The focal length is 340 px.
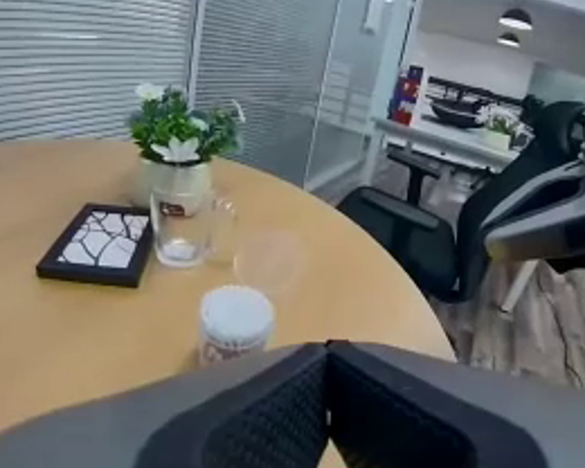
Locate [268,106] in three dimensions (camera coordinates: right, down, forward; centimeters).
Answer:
(-13.0, -65.9, 168.0)

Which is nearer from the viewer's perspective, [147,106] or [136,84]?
[147,106]

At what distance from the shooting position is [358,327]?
1.192 feet

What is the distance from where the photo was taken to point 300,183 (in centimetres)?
237.5

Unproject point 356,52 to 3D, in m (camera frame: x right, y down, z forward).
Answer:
(0.480, -1.363, 2.289)

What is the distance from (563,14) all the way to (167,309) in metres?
4.790

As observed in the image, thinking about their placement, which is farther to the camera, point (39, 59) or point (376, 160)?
point (376, 160)

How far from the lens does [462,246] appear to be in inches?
45.92

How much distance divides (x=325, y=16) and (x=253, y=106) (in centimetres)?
78.0

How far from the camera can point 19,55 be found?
2.175ft

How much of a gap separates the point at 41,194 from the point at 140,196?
0.168m

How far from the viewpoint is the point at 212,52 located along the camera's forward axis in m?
1.196

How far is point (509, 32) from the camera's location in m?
3.225

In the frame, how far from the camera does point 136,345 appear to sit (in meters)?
0.296

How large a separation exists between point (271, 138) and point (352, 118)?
3.921 feet

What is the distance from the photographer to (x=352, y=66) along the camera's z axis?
91.90 inches

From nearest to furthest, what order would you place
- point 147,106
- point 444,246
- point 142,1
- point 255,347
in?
point 255,347, point 147,106, point 142,1, point 444,246

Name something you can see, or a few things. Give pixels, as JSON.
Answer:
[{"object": "clear glass", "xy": [181, 228]}]
